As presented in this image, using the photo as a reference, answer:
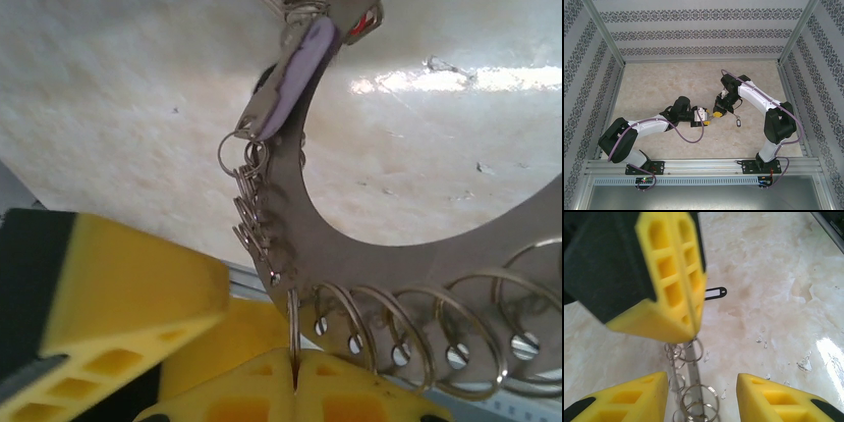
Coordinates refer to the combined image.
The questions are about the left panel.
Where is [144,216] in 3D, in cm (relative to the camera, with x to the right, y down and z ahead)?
(-15.1, 0.6, 44.7)

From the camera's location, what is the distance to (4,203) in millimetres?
643

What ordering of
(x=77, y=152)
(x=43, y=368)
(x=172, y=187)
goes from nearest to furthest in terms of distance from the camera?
1. (x=43, y=368)
2. (x=172, y=187)
3. (x=77, y=152)

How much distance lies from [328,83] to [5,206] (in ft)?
2.116

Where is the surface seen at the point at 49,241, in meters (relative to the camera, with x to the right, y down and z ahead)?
(-0.053, 0.007, 0.093)

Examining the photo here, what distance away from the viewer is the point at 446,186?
201mm

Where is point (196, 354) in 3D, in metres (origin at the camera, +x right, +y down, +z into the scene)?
(-0.030, 0.051, 0.142)

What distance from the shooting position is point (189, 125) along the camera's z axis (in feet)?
0.921

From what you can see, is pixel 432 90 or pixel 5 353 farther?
pixel 432 90

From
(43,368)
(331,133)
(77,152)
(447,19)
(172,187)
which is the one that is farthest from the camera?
(77,152)

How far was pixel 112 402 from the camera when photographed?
14.3 centimetres

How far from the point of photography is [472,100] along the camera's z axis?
6.42 inches

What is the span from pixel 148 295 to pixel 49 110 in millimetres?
363

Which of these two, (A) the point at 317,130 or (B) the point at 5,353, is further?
(A) the point at 317,130

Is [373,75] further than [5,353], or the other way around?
[373,75]

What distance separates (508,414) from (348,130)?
11.80 inches

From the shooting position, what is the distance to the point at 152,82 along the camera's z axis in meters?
0.267

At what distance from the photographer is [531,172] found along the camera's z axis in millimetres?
171

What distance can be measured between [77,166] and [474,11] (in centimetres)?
42.0

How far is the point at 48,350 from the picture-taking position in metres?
0.079

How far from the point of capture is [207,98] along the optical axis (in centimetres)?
25.0

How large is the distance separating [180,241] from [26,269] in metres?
0.356

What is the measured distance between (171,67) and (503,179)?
19.6 cm
